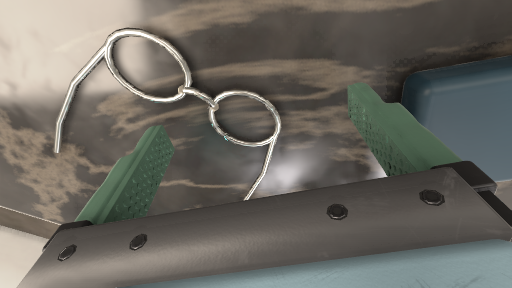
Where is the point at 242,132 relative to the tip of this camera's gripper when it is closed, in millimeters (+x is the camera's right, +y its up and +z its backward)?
(-10, -6, -43)

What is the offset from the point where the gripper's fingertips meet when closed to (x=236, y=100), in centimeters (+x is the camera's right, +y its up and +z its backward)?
(-1.3, 1.7, -2.8)

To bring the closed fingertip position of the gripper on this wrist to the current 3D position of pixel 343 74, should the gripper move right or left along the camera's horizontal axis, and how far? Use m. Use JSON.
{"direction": "right", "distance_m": 0.060}

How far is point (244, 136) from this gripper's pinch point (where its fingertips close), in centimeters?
4.7

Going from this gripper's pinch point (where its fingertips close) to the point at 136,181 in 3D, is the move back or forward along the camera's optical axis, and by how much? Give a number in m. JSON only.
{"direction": "back", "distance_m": 0.036}

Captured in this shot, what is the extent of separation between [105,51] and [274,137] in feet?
0.406

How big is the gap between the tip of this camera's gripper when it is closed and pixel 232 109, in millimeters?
37

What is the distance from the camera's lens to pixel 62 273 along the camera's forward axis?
0.062 meters

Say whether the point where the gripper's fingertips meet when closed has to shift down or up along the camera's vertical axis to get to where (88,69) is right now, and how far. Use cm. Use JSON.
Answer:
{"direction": "up", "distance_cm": 3.3}

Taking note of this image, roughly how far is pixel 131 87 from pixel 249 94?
8.0 cm

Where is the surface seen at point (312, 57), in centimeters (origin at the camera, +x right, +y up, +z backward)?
(3.7, 5.6, -16.2)

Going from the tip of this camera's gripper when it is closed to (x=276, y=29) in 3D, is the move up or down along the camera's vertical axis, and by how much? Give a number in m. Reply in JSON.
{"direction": "up", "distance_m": 0.055}

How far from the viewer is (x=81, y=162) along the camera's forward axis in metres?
0.212

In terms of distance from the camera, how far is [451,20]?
0.492ft

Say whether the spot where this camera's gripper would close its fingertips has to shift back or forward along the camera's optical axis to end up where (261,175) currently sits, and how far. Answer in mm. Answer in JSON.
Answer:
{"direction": "forward", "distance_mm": 60}

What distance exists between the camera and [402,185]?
0.197 ft

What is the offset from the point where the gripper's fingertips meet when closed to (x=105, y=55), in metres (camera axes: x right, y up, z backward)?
(-0.092, 0.040, -0.003)

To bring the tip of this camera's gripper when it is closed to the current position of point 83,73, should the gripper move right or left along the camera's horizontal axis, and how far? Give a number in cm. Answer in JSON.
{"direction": "left", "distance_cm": 11.0}

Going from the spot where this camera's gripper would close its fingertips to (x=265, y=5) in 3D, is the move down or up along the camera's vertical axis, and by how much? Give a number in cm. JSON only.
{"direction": "up", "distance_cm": 6.6}
